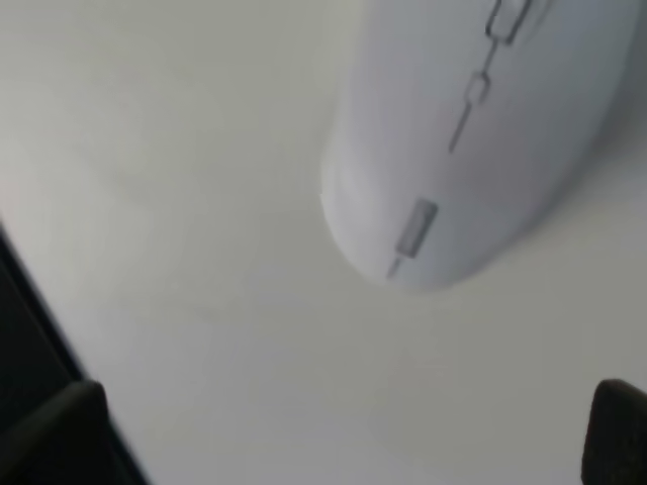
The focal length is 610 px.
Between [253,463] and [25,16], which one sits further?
[253,463]

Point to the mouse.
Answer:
(485, 131)

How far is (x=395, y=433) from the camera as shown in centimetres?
25.0

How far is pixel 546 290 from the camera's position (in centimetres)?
21.2

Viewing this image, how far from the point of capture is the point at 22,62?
20.9cm

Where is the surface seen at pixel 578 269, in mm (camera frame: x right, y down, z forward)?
(84, 9, 207)

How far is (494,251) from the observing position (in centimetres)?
20.8

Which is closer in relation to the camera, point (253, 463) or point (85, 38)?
point (85, 38)

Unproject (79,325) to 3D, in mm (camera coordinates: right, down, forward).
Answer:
(-102, 34, 256)

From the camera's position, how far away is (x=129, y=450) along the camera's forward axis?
0.923 ft

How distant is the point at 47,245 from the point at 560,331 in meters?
0.194

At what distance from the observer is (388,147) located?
0.630ft

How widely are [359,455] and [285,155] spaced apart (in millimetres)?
131

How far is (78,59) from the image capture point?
0.675 ft

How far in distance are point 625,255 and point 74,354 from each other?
0.217 m

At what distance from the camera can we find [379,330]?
23.1cm
